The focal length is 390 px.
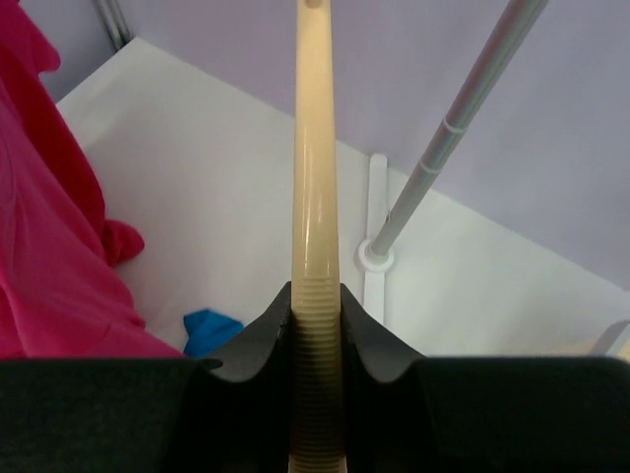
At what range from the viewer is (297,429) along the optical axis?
0.101m

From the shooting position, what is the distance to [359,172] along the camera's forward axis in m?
0.658

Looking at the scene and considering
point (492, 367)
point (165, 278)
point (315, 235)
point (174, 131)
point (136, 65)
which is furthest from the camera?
point (136, 65)

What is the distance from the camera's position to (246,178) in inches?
24.65

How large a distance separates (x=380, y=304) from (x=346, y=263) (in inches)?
3.25

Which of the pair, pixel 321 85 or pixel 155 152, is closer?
pixel 321 85

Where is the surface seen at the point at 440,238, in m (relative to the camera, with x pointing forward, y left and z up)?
(0.626, -0.197, 0.003)

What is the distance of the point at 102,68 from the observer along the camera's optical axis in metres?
0.681

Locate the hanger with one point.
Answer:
(317, 197)

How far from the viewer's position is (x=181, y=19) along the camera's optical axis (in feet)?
2.044

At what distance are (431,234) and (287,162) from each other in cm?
26.6

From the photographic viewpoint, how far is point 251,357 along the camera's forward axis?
7.9 cm

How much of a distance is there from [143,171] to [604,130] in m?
0.632

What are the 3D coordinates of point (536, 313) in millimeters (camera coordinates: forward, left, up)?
(594, -339, -113)

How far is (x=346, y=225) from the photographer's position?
24.20 inches

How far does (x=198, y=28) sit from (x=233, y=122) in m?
0.156

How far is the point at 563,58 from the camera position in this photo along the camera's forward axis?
40.0cm

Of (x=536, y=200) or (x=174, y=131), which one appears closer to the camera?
(x=536, y=200)
